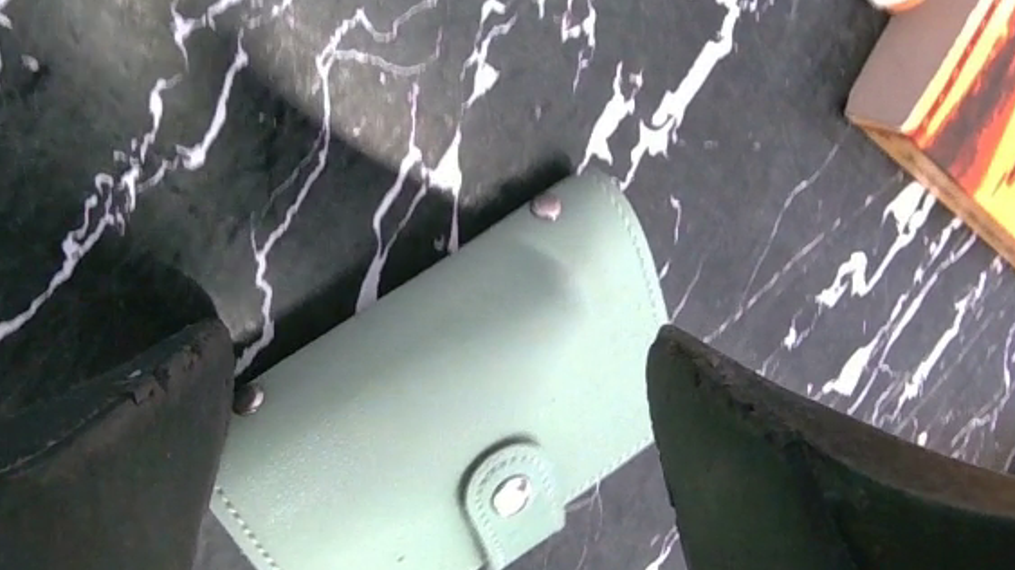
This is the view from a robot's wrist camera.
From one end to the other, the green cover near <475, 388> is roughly 4 inches.
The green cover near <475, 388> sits 6 inches from the camera.
